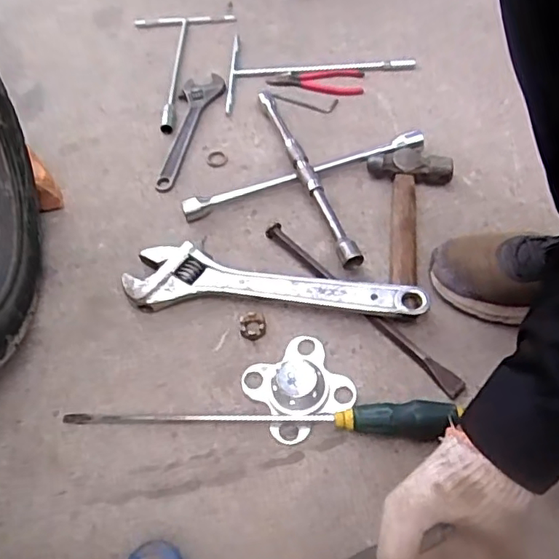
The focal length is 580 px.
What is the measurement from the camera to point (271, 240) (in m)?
0.735

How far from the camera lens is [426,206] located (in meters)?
0.749

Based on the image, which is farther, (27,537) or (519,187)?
(519,187)

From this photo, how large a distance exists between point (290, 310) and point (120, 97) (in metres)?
0.483

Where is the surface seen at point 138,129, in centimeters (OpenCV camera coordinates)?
(-21.2, -22.5, 86.8)

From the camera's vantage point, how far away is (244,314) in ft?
2.184

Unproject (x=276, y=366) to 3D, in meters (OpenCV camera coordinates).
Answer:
(-0.004, 0.095, 0.627)

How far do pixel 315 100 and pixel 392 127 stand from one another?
0.126 m

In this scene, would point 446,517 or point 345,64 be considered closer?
point 446,517

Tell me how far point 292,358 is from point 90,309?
0.844 ft

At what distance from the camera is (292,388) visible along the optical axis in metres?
0.594

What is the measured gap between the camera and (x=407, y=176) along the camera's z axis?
74.4 cm

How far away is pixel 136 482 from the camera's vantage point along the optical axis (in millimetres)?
584

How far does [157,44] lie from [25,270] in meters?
0.511

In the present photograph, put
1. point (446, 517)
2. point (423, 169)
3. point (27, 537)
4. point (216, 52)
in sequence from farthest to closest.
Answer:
point (216, 52) > point (423, 169) > point (27, 537) > point (446, 517)

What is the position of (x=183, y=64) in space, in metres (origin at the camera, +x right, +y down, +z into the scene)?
(-0.155, -0.346, 0.926)

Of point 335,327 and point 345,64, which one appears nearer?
point 335,327

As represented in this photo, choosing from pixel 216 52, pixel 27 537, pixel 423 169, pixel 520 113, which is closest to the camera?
pixel 27 537

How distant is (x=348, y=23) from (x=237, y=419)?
2.329 feet

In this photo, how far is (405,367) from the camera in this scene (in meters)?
0.628

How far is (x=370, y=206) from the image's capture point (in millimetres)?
758

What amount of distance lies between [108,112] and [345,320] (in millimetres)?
510

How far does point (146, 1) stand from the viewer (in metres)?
1.025
